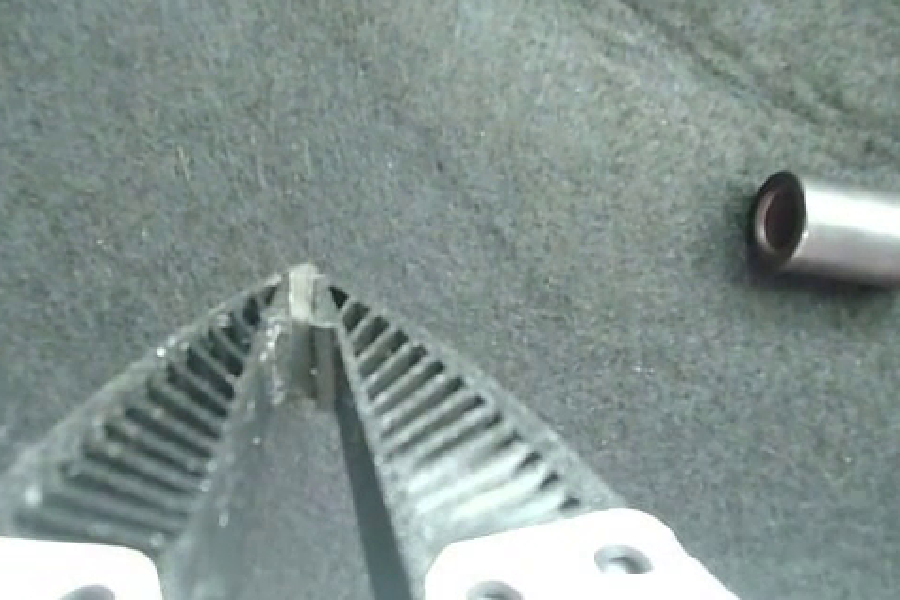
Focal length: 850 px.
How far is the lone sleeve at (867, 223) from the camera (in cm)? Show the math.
Actual size ≈ 1.6 cm
Opposite edges: (859, 284), (872, 190)
Size in pixels = √((872 − 859)² + (284 − 190)²) = 95 px
Depth = focal length × actual size ÷ size in pixels = 850 × 1.6 ÷ 95 = 14.3 cm
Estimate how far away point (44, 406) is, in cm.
13.6
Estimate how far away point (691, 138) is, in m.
0.16
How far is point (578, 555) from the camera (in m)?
0.08
